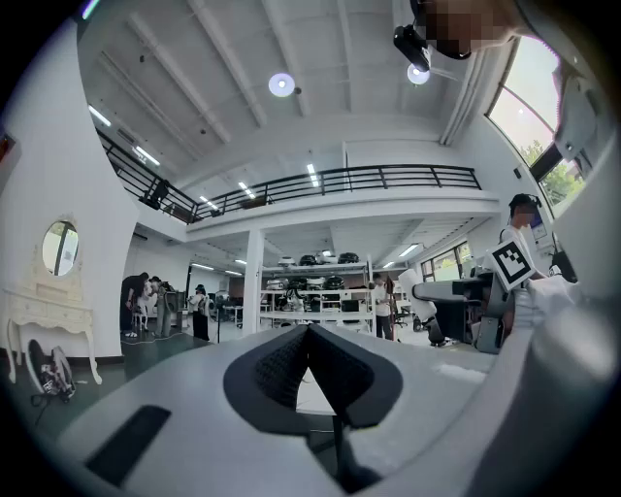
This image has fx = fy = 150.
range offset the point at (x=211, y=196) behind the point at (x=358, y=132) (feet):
11.1
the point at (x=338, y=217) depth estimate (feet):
8.2
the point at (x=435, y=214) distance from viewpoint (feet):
7.2
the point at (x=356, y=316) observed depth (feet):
7.2
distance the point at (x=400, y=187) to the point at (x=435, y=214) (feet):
2.8
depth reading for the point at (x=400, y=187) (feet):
8.2
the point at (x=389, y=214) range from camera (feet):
7.6
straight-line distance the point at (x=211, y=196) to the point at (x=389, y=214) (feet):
27.4
